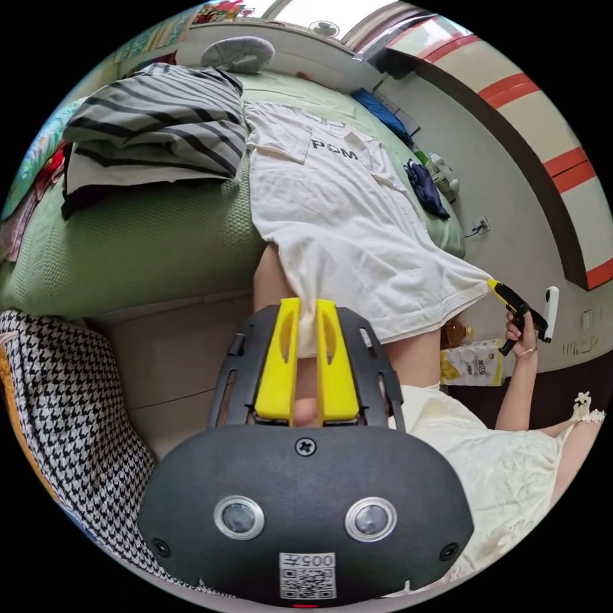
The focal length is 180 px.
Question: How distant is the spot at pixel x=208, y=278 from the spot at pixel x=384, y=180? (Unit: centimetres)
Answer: 58.5

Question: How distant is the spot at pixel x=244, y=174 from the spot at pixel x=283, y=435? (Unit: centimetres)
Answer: 41.1

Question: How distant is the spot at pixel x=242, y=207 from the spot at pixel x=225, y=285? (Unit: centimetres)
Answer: 16.0

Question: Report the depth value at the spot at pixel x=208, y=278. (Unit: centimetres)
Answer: 30.3

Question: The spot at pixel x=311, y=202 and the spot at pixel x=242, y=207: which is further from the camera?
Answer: spot at pixel x=311, y=202

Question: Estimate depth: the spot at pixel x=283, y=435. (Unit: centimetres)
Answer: 4.9

